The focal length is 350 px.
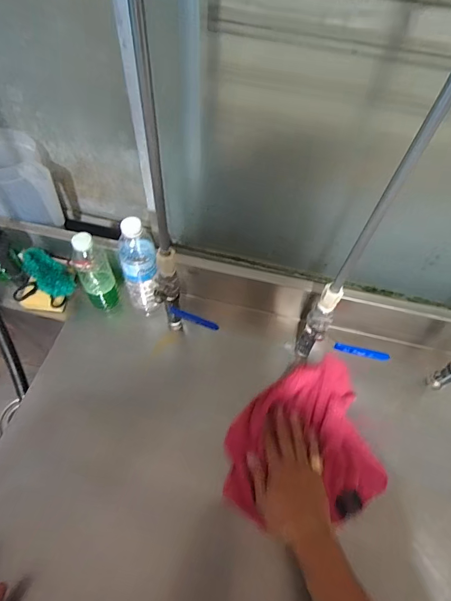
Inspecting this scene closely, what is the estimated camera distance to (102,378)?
638mm

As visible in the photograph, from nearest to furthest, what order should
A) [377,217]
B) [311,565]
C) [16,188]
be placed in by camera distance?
[377,217] → [311,565] → [16,188]

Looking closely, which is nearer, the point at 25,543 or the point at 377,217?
the point at 377,217

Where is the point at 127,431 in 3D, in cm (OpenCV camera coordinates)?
(-16.7, 22.2, 60.6)

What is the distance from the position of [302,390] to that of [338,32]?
0.591m

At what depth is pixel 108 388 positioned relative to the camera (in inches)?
24.87

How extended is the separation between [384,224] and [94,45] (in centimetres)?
54.1

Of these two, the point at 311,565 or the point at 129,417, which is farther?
the point at 129,417

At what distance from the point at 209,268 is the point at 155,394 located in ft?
0.855

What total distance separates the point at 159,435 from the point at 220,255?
353 mm

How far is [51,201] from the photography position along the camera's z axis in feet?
2.167

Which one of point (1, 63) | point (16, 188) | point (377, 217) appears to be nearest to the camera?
point (377, 217)

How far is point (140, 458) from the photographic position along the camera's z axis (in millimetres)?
596

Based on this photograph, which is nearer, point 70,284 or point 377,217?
point 377,217

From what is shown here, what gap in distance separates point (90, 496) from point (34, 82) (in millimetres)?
671

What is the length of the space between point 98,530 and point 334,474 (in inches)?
14.42

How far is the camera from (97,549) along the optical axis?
530 mm

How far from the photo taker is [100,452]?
58.0cm

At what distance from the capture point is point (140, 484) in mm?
582

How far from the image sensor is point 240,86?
2.128ft

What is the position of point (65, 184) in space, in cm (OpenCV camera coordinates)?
(-33.1, -24.0, 72.8)

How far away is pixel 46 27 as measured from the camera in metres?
0.508

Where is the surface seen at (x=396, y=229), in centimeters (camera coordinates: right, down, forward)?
(29.8, -12.3, 61.9)
